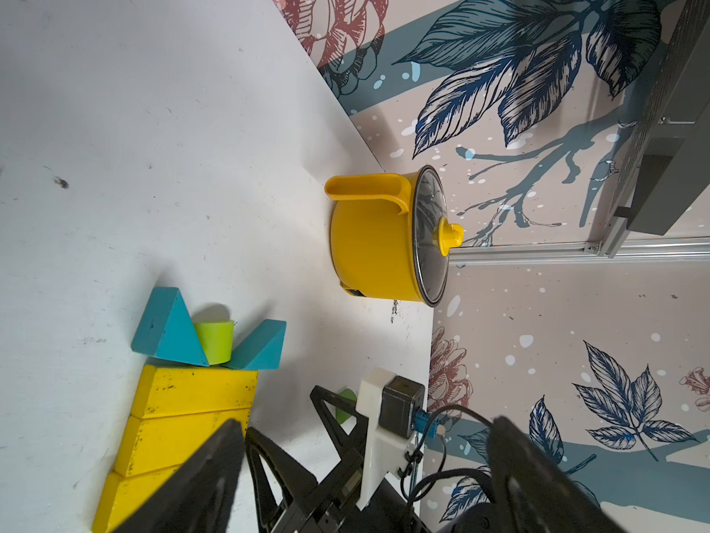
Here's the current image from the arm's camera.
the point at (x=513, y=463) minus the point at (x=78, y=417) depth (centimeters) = -10.0
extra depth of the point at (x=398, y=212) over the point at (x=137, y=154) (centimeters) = 12.9
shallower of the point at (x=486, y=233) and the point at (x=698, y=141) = point at (x=698, y=141)
